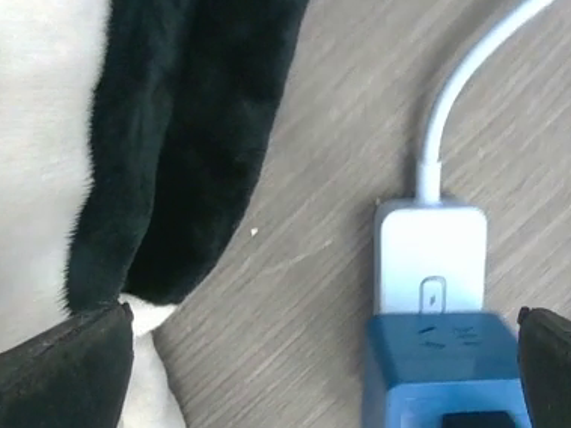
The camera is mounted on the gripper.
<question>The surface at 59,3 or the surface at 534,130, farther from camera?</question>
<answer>The farther one is the surface at 534,130.</answer>
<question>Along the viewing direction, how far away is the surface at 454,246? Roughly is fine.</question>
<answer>The surface at 454,246 sits about 26 centimetres away.</answer>
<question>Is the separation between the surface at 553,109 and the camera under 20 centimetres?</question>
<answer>no</answer>
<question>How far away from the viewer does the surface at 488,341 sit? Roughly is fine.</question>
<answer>24 centimetres or so.</answer>
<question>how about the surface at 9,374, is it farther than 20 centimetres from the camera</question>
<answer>no</answer>
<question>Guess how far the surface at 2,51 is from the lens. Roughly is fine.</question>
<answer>It's 13 centimetres away.</answer>
